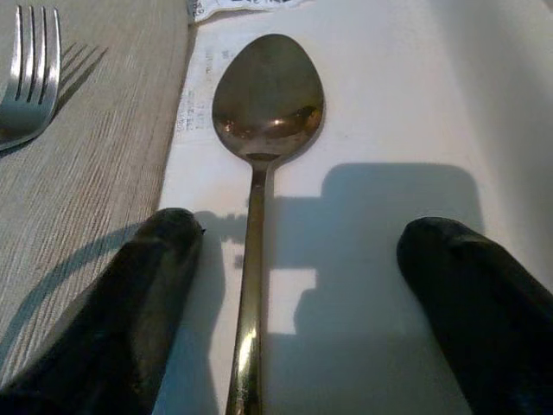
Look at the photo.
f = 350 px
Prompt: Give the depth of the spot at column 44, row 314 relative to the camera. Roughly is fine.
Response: Around 4 inches.

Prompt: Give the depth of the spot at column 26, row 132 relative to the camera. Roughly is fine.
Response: Around 5 inches.

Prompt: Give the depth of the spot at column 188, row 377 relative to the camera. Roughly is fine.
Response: Around 3 inches.

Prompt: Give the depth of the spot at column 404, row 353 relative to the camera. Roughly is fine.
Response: Around 3 inches.

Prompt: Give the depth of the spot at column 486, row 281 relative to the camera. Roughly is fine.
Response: Around 3 inches.

